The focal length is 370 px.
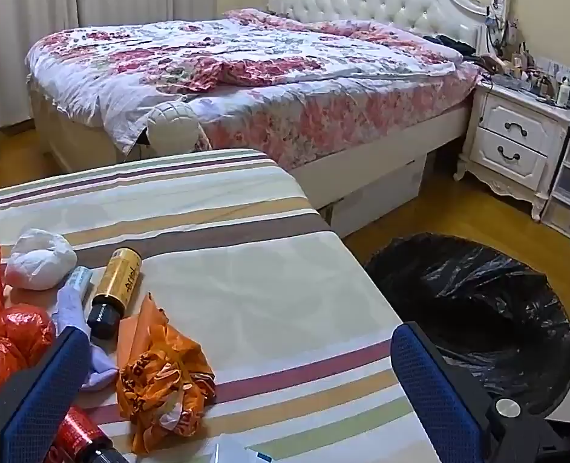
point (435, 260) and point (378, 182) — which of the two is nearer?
point (435, 260)

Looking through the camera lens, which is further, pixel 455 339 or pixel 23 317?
pixel 455 339

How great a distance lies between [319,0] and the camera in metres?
2.332

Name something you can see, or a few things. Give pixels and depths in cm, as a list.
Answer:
- bottle (116, 286): 22.3 cm
- striped table (293, 255): 29.4 cm

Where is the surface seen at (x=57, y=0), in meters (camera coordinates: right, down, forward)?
(-1.576, -1.684, 1.911)

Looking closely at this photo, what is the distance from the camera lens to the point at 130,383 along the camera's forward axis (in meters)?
0.156

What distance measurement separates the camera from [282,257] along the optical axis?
0.954 feet

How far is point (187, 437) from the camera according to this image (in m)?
0.164

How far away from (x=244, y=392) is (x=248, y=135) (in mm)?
633

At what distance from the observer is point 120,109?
630 mm

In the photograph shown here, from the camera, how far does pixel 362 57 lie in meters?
1.146

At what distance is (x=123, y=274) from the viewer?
0.761 ft

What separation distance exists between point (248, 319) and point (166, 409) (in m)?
0.094

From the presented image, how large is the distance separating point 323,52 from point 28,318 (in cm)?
118.4

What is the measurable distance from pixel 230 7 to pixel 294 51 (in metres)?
2.463

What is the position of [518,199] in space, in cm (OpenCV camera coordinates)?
(119.7, -15.8, 161.7)

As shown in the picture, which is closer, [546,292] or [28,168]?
[546,292]

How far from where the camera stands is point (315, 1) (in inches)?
92.79
